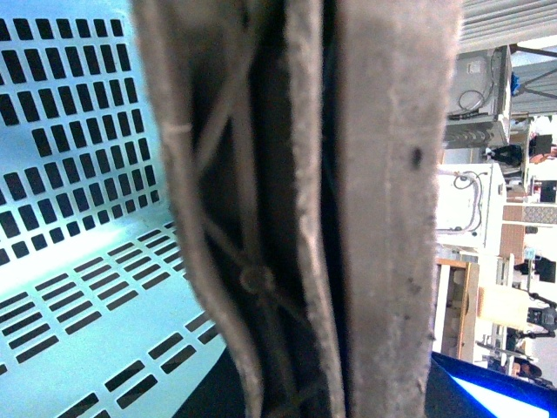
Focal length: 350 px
nearest pick (the spot at pixel column 58, row 335, the spot at pixel column 62, row 167): The spot at pixel column 58, row 335.
the spot at pixel column 74, row 222 distance from lens: 30 cm.
farther from camera (the spot at pixel column 56, row 342 vs the spot at pixel column 103, row 245): The spot at pixel column 103, row 245.
